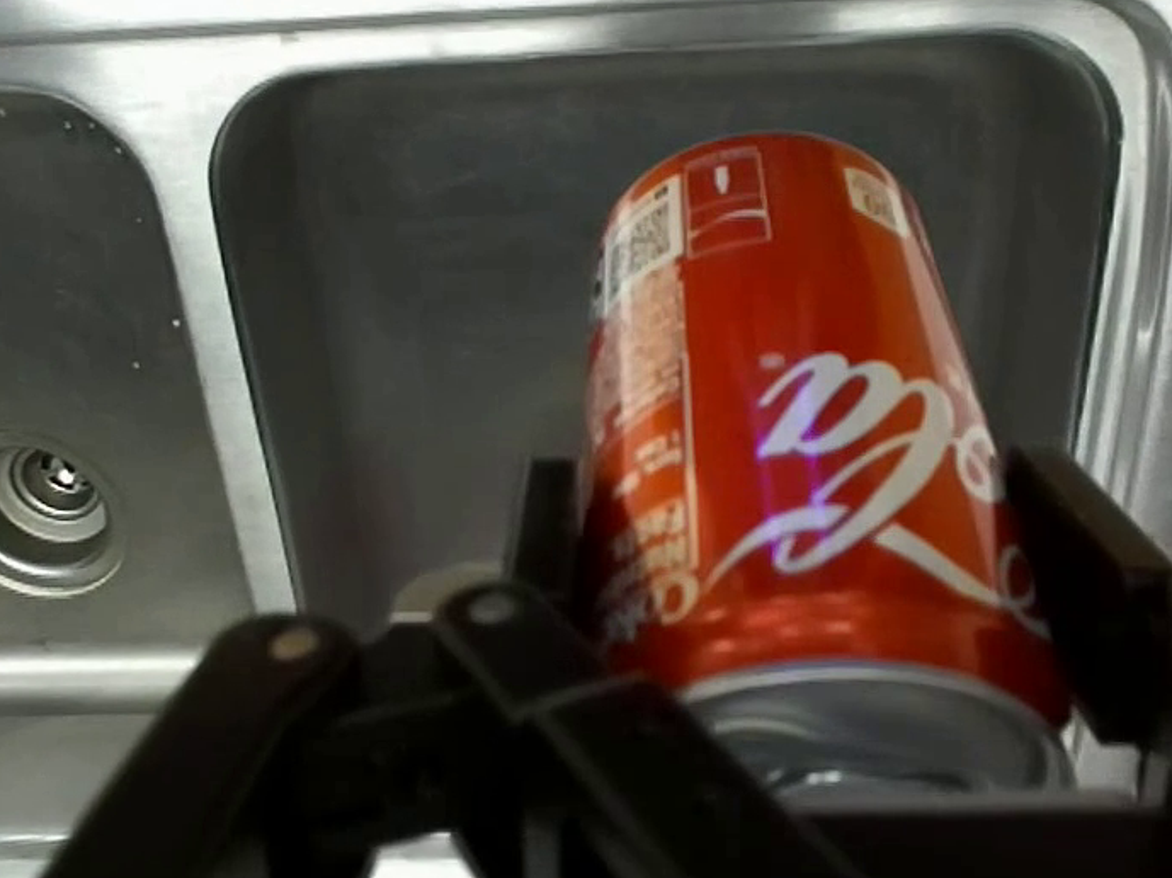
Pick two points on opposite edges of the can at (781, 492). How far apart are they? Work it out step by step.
Physical size: about 4.7 cm
Edges: (587, 549), (988, 432)
Apparent size = sqrt((988 - 587)^2 + (549 - 432)^2) = 418 px
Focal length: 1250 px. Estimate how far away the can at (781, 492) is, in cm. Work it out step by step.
Distance = focal length * physical size / apparent size = 1250 * 4.7 / 418 = 14.1 cm
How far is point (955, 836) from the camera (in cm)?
9.3
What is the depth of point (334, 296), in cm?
63.3
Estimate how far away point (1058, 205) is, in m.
0.512
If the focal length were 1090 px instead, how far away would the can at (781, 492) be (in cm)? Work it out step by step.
Distance = focal length * physical size / apparent size = 1090 * 4.7 / 418 = 12.3 cm
